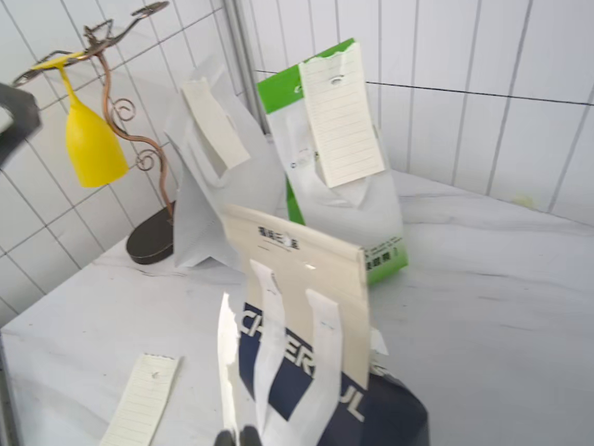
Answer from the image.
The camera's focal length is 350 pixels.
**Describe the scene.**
Several bags stand on a white marble-look surface in front of white tiled walls, with lined paper slips on or near them. A curly metal stand with a dark round base holds a hanging yellow cup-shaped item on the left. Part of a dark gripper shows at the edge of the view.

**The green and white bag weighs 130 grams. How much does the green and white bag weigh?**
The green and white bag weighs 130 grams.

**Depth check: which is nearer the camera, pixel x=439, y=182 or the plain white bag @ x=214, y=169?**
the plain white bag @ x=214, y=169

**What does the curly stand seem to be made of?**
Copper-colored metal

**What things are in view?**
Bags, lined paper slips, a curly metal stand, a yellow cup-shaped item

